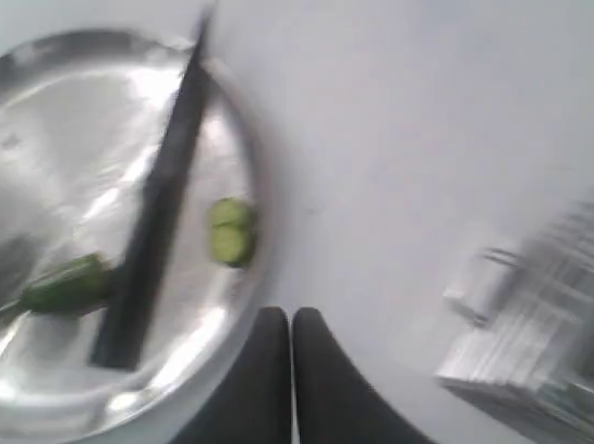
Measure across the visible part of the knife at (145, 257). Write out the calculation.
Actual size ≈ 20.9 cm
Opposite edges: (111, 368), (204, 72)
Size in pixels = √((204 − 111)² + (368 − 72)²) = 310 px
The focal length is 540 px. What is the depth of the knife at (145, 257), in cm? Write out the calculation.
Distance = focal length × actual size ÷ size in pixels = 540 × 20.9 ÷ 310 = 36.4 cm
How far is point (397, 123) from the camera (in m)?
0.367
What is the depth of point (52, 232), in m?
0.356
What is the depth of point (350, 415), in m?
0.078
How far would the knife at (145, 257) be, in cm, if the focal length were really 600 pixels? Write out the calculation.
Distance = focal length × actual size ÷ size in pixels = 600 × 20.9 ÷ 310 = 40.5 cm
